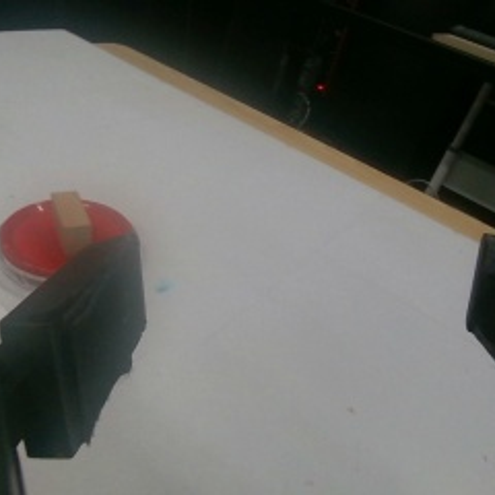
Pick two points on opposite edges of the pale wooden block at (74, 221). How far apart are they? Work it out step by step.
True span ≈ 1.7 cm
Edge pixels: (58, 225), (90, 218)
Span in pixels = √((90 - 58)² + (225 - 218)²) = 33 px
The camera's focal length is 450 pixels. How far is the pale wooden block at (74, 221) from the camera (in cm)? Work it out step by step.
Distance from the camera = focal length × true span / span in pixels = 450 × 1.7 / 33 = 23.2 cm
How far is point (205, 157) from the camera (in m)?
0.427
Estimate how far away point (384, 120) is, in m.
1.848
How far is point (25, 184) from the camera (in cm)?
32.5
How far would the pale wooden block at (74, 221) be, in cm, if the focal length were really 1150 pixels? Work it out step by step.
Distance from the camera = focal length × true span / span in pixels = 1150 × 1.7 / 33 = 59.2 cm
